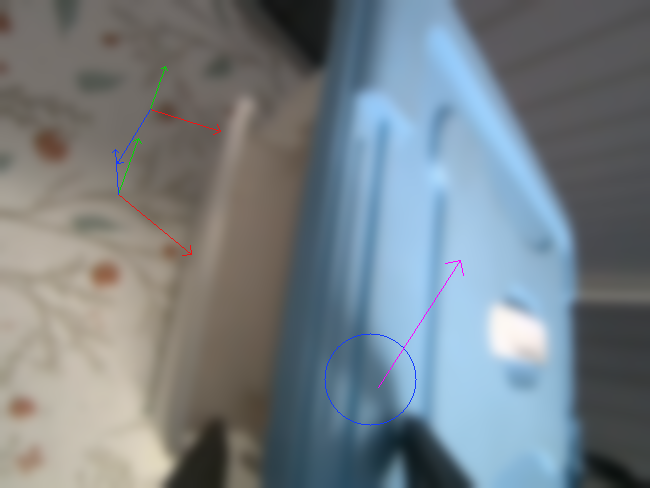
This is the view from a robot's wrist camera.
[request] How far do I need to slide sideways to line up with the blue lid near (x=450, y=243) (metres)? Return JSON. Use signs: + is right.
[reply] {"right_m": 0.058}
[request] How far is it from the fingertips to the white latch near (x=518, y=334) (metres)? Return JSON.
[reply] {"estimate_m": 0.157}
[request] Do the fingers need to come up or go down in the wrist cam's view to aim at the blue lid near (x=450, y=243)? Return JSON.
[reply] {"estimate": "up"}
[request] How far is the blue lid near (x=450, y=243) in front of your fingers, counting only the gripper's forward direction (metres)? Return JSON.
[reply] {"estimate_m": 0.059}
